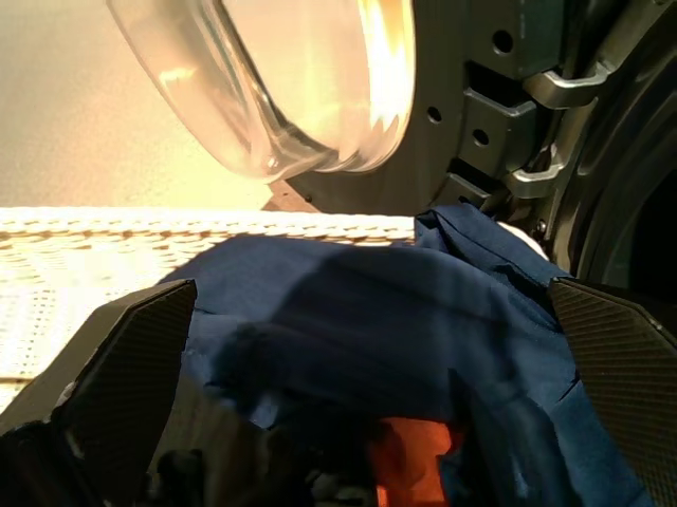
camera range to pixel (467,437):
0.184m
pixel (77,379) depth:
0.068m
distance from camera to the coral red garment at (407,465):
0.188m
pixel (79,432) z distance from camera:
0.066m
